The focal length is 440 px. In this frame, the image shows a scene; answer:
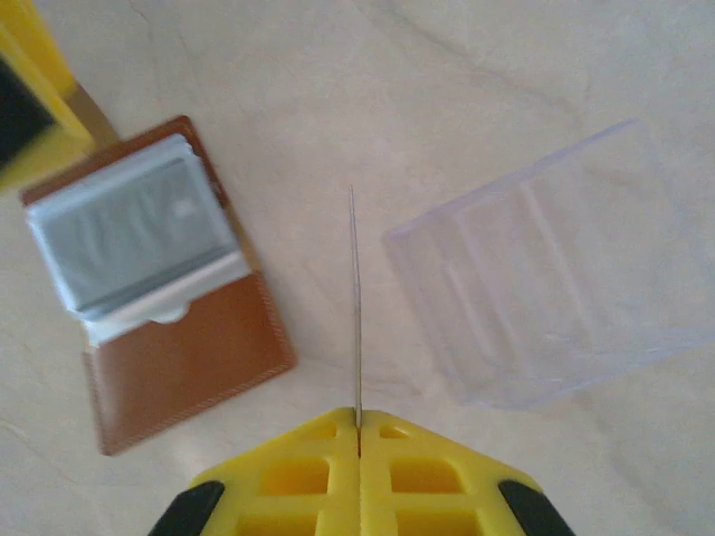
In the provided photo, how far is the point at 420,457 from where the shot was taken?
70mm

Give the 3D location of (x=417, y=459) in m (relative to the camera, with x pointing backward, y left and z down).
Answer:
(-0.070, -0.010, 0.030)

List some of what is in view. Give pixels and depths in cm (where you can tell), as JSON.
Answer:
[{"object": "clear plastic box", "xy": [547, 279]}, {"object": "card holder", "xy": [184, 363], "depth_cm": 22.0}]

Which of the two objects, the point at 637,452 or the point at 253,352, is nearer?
the point at 253,352

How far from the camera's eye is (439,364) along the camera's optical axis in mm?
248

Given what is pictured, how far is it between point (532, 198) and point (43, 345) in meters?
0.291

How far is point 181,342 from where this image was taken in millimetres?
225

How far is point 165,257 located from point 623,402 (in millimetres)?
268

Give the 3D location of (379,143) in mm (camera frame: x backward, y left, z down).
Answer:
(-252, -16, -73)

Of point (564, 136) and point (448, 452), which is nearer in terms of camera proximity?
point (448, 452)

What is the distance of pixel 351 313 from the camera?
24.9 cm

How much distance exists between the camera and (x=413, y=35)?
0.255 meters

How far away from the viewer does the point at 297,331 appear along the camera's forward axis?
248mm

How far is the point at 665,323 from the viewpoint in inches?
9.89

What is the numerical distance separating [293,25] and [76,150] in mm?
157

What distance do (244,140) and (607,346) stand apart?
0.240m

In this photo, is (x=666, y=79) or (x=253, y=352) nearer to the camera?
(x=253, y=352)

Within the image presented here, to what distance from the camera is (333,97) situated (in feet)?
0.830
